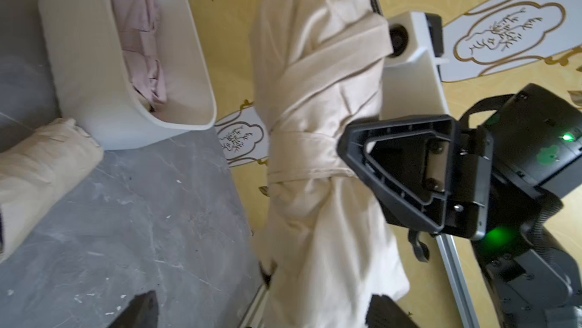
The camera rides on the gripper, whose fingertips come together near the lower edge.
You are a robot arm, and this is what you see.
The white storage box near (77, 46), relative to the gripper: left side or right side?
A: right
B: left
B

I want to touch the pink folded umbrella near (141, 40). How should I move, in my own frame?
A: 164 mm to the right, 32 mm down, 360 mm forward
B: 164 mm to the right, 32 mm up, 360 mm forward
C: 164 mm to the left, 32 mm up, 360 mm forward
D: 164 mm to the left, 32 mm down, 360 mm forward
C

What's the depth of the white storage box near (77, 46) in this frame?
A: 214 mm
B: 326 mm
C: 140 mm
B

